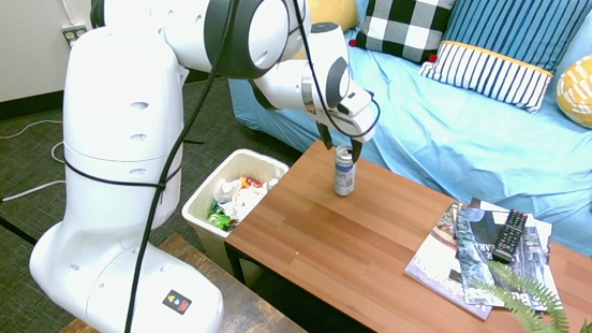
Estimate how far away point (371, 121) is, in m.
0.920
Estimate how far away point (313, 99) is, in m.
0.797
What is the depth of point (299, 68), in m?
0.797
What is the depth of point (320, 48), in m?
0.802
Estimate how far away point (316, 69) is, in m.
0.784
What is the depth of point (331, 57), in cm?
80.1
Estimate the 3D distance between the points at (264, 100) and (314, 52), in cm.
13.3
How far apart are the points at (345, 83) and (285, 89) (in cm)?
11.7
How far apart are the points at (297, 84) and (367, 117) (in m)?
0.192
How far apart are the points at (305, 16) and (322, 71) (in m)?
0.211
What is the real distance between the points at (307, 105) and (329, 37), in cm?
13.6
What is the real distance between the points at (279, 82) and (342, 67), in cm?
12.2
